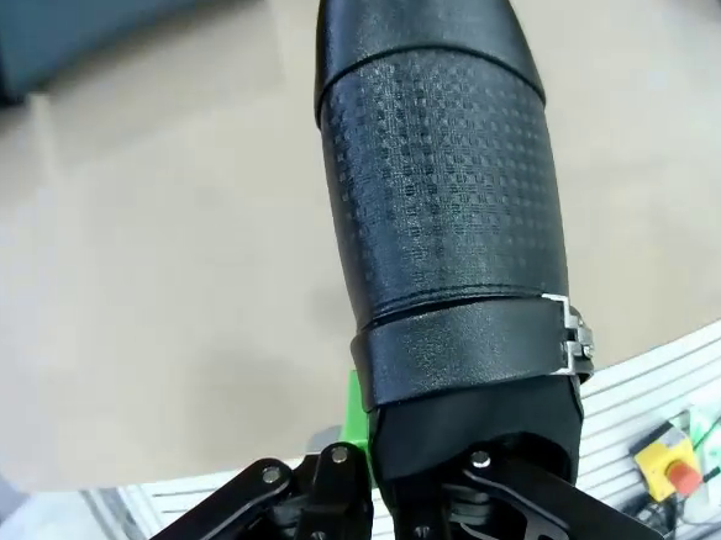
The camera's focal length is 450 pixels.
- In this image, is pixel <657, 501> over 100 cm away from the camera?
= No
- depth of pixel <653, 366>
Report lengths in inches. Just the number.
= 19.1
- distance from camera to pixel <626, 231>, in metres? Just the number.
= 0.324
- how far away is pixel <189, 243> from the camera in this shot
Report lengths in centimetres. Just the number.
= 33.7
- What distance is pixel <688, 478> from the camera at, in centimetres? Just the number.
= 40.5
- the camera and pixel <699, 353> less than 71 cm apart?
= Yes
